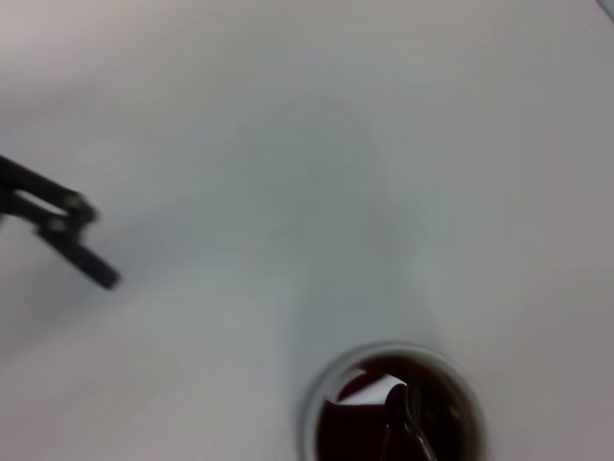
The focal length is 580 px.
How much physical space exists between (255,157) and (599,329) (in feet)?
0.78

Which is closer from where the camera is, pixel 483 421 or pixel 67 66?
pixel 483 421

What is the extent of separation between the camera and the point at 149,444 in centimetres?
33.2

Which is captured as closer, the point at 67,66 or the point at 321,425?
the point at 321,425

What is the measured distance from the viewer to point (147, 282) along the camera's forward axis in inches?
14.36

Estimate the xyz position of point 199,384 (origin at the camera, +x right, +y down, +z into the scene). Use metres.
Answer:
(-0.068, 0.090, 0.346)

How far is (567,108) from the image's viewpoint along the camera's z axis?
15.59 inches

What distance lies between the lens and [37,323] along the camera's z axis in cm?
35.8

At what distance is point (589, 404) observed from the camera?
33.6 centimetres

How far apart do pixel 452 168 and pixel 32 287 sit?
0.28 meters

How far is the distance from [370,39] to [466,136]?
0.321 ft

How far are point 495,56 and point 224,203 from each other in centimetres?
21.6

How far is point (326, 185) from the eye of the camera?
1.247ft

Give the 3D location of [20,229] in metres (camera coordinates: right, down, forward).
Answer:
(-0.188, -0.002, 0.378)

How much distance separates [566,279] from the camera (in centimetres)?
35.9

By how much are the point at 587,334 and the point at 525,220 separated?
7.8 centimetres

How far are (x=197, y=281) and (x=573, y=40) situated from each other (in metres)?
0.31

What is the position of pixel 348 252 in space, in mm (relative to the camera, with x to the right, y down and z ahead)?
(22, 13, 369)

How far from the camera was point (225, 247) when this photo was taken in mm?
370

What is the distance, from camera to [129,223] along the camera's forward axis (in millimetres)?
376
